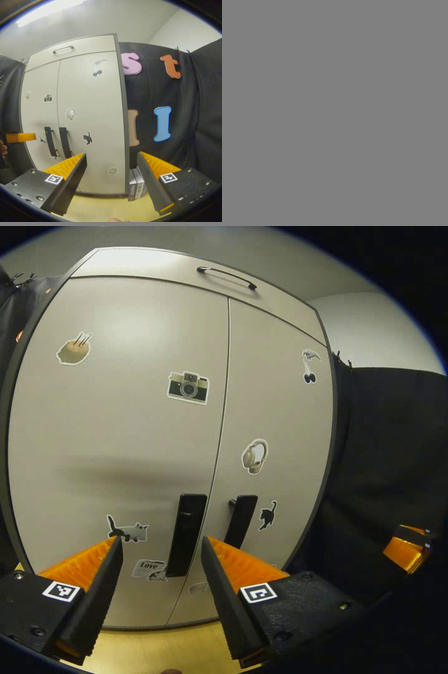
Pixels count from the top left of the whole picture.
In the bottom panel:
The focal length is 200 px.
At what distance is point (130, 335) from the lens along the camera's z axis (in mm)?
172

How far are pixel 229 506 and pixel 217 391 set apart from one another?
17.4cm

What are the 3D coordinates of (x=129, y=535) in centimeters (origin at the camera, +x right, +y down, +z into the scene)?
(-11.4, 12.7, 21.1)

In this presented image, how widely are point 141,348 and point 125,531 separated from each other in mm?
253

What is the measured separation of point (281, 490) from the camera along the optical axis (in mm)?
316

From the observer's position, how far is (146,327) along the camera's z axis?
178 mm

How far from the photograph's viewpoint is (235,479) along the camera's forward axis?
266mm

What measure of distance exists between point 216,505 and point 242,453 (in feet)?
0.281

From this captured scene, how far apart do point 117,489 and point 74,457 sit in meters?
0.064

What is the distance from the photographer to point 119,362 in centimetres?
17.3

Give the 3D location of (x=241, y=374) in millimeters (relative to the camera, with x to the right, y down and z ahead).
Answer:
(28, -110, 245)

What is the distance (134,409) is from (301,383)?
0.266 m

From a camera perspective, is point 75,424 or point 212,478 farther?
point 212,478

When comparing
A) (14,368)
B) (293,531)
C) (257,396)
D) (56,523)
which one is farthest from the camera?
(293,531)

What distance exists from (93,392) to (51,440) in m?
0.077

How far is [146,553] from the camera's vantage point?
0.228 meters

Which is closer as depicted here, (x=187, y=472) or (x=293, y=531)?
(x=187, y=472)

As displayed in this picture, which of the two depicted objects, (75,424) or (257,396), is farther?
(257,396)

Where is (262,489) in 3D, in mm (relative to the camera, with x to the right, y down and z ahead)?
(60, 65, 294)

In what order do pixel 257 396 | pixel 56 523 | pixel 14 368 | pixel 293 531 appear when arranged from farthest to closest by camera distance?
pixel 293 531 → pixel 257 396 → pixel 56 523 → pixel 14 368

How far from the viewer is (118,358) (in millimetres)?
171

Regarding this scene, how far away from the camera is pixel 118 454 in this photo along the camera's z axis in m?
0.190

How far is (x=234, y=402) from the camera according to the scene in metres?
0.245
